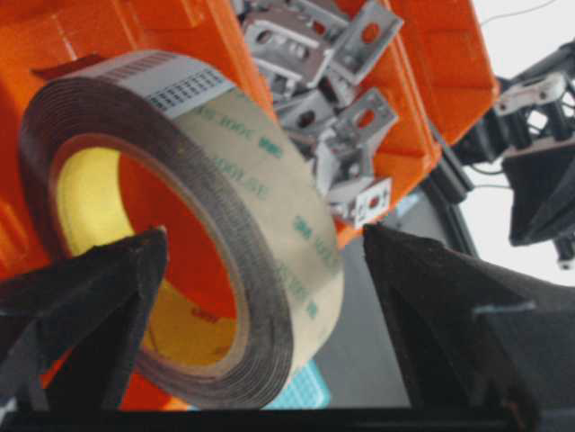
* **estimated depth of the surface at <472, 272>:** 0.113 metres
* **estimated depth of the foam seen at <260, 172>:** 0.142 metres
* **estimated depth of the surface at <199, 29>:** 0.191 metres
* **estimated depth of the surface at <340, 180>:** 0.271 metres
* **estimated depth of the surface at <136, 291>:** 0.141 metres
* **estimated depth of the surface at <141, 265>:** 0.142 metres
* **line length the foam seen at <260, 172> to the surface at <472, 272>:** 0.056 metres
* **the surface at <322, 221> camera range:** 0.153 metres
